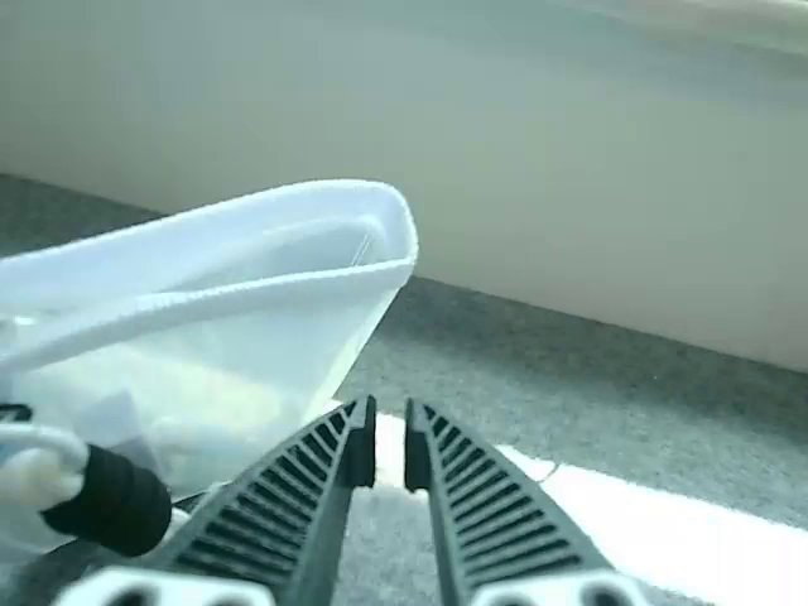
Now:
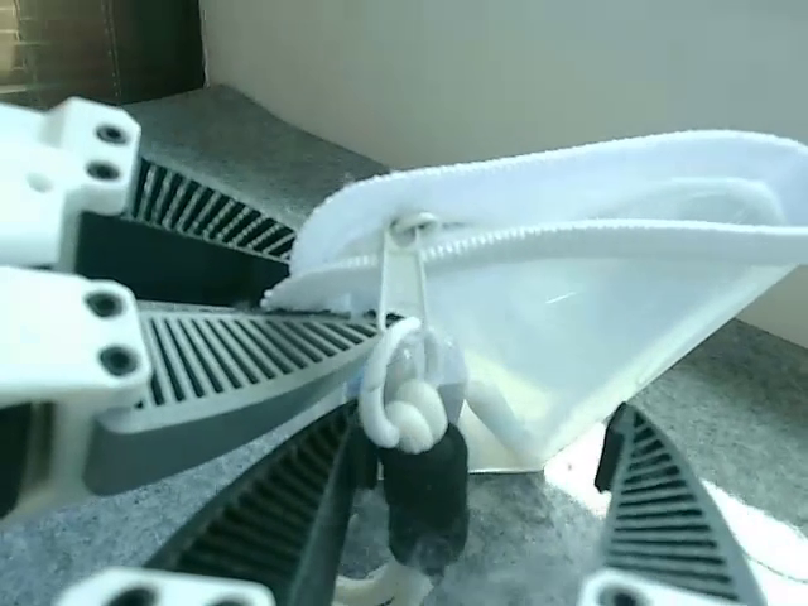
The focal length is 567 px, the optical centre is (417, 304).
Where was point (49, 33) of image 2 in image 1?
out of view
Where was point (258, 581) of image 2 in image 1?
on the gripper
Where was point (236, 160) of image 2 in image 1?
out of view
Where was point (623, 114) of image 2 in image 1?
[319, 119]
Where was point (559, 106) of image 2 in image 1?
[260, 116]
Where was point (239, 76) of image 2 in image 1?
out of view
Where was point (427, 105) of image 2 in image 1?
[123, 124]
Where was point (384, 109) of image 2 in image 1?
[76, 132]
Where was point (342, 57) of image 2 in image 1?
[14, 80]
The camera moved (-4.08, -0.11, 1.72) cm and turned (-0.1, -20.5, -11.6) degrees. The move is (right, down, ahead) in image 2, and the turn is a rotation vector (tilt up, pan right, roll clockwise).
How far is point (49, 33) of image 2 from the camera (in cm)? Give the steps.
Match in image 1: out of view, so can't triangulate
Depth by eye ≈ 59.5 cm
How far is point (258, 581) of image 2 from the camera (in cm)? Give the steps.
Match in image 1: it moves with the camera, so can't triangulate
Depth by eye ≈ 7.8 cm
